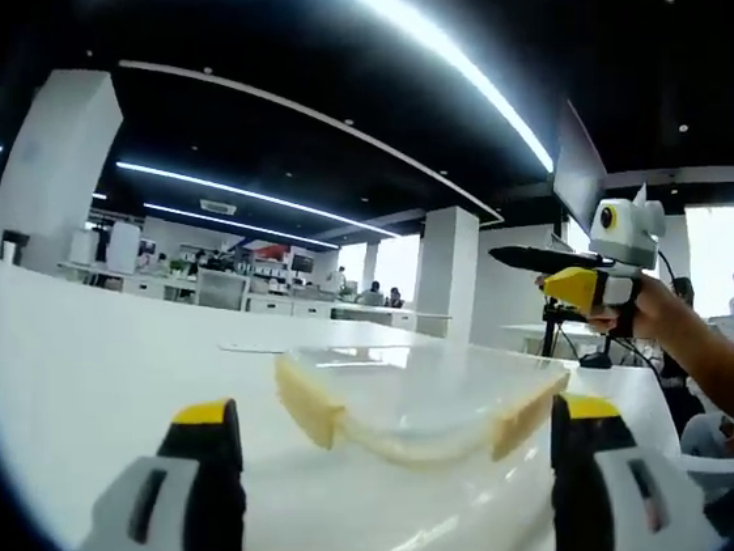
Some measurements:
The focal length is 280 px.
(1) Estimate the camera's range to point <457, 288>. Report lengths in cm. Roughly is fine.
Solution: Depth: 442 cm.
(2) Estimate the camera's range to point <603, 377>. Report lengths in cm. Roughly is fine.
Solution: Depth: 37 cm.
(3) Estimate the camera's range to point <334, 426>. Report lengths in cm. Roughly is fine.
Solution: Depth: 9 cm.
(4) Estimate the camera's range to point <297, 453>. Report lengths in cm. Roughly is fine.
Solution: Depth: 17 cm.
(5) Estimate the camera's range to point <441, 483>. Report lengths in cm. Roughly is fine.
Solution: Depth: 14 cm.
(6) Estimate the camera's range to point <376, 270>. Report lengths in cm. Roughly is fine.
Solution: Depth: 625 cm.
